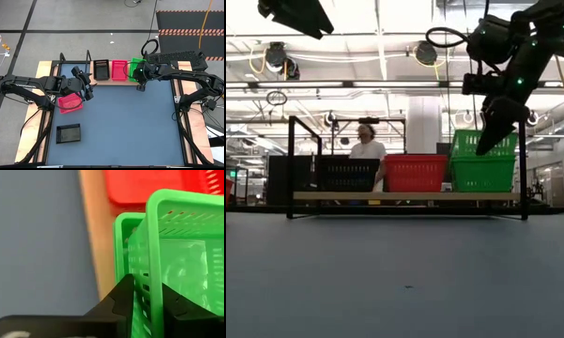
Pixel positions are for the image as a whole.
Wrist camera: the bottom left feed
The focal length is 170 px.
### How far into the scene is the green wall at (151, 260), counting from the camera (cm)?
About 7.4 cm

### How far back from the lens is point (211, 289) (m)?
About 0.160 m

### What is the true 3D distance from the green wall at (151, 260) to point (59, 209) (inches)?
About 6.9 in

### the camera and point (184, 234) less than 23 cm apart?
Yep

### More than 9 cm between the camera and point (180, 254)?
Yep

